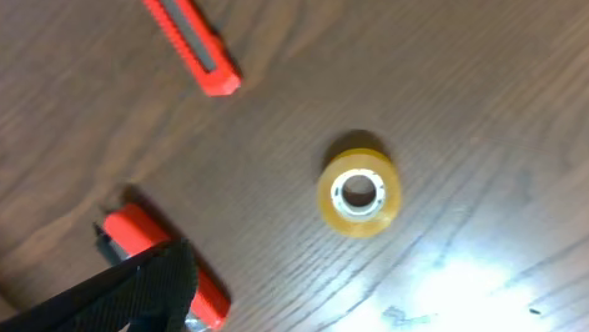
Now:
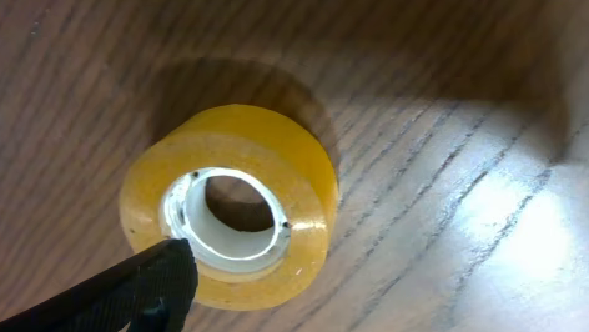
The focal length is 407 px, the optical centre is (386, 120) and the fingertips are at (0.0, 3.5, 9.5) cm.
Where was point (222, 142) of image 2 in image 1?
[355, 157]
